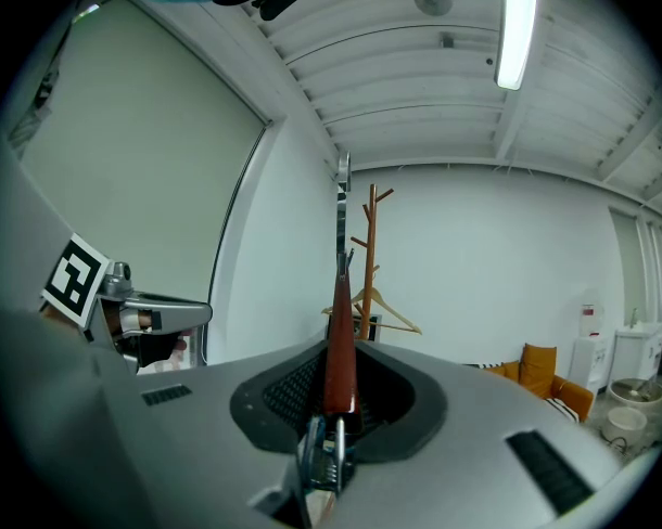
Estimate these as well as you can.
How far is the spot at (266,220) from me, looking through this camera? Report lengths in meters. Answer: about 1.10m
What's the distance from my viewpoint to the spot at (404,287)? Report lengths in meters. Answer: about 1.45m
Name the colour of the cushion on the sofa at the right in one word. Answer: Orange
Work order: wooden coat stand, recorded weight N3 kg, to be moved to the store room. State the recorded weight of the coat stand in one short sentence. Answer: The recorded weight of the coat stand is N3 kg.
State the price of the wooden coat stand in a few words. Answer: Can't tell from the photo.
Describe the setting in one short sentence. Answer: It is an indoor room with white walls and a white beamed ceiling.
Is it the case that the stand @ (370,252) is closer to the camera than the spot at (449,173)? Answer: yes
